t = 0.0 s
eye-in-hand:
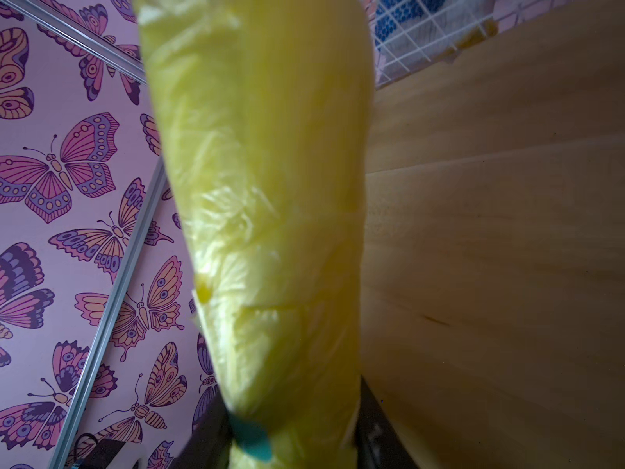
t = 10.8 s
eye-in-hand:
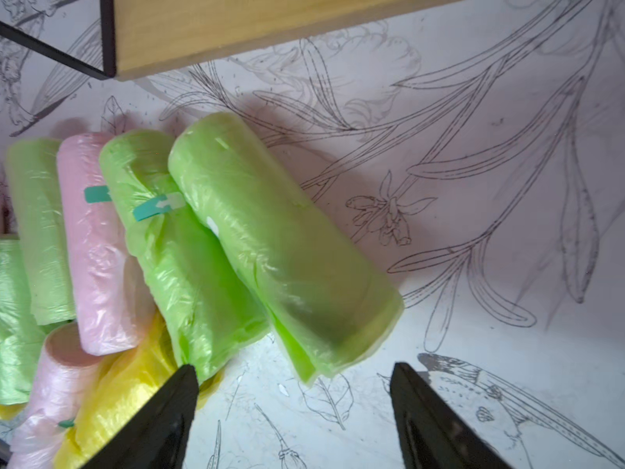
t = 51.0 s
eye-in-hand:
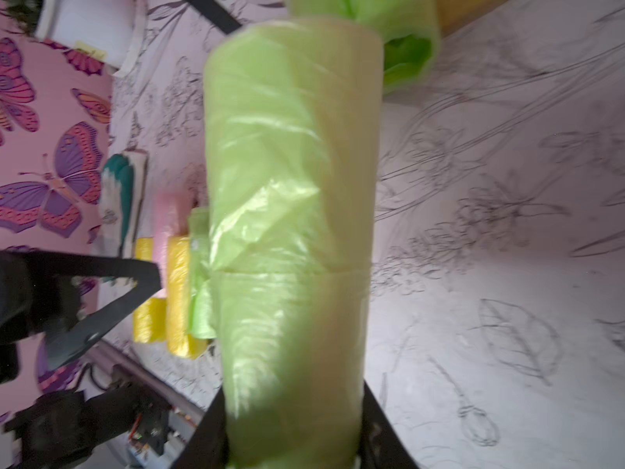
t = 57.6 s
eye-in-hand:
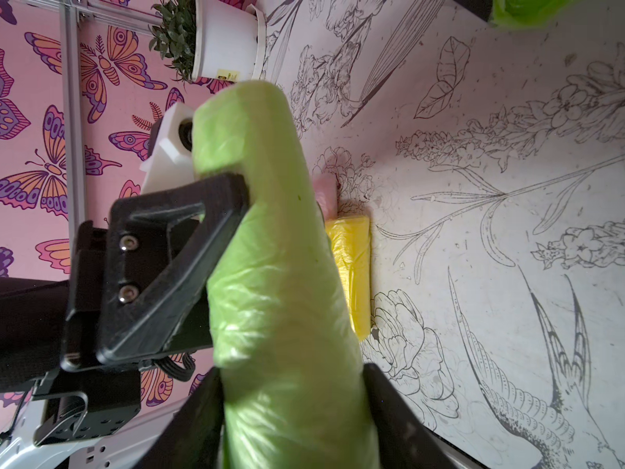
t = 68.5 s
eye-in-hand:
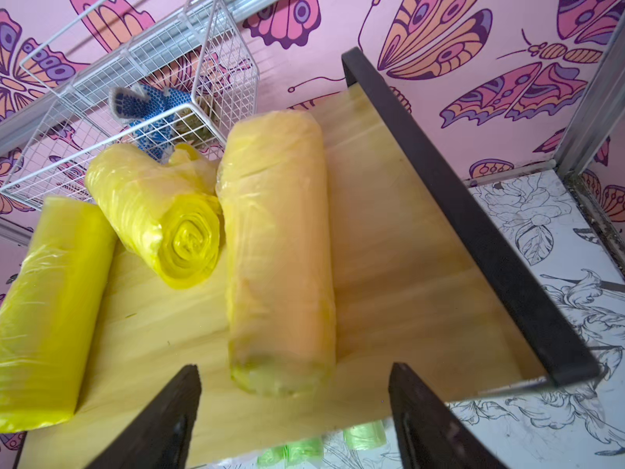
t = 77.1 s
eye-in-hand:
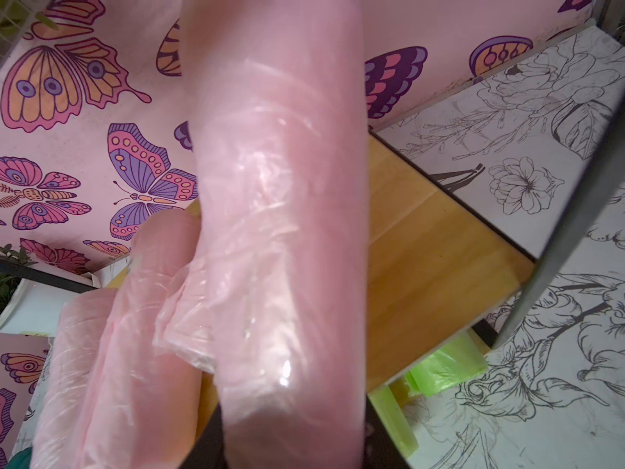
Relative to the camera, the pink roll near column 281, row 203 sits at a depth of 54 mm.
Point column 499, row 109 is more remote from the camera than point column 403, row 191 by 189 mm.
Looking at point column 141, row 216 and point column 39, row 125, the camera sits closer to point column 39, row 125.
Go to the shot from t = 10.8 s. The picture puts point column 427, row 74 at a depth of 143 mm.
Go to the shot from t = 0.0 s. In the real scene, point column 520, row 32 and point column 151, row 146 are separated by 733 mm, point to point.
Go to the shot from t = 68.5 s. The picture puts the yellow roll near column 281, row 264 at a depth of 118 mm.
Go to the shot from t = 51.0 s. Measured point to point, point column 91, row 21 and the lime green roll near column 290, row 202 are 655 mm apart.
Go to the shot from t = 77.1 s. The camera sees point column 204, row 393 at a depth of 147 mm.
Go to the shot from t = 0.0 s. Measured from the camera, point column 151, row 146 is 636 mm away.
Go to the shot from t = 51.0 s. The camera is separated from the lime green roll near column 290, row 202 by 60 mm.
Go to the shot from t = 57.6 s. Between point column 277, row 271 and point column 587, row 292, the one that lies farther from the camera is point column 587, row 292.
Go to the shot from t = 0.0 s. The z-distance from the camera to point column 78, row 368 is 592 mm.
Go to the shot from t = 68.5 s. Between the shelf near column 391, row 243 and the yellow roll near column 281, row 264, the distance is 58 mm.
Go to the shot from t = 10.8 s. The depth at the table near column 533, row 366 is 140 mm.
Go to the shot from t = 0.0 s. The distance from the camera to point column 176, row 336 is 720 mm.
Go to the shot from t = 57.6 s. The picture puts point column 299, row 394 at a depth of 77 mm.
